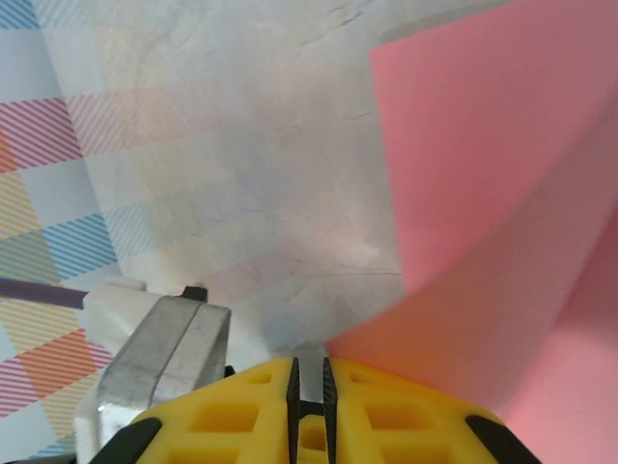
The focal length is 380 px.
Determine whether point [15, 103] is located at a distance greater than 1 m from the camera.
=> No
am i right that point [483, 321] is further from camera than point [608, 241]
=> Yes
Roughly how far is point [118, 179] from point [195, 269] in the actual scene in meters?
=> Looks like 0.172 m.
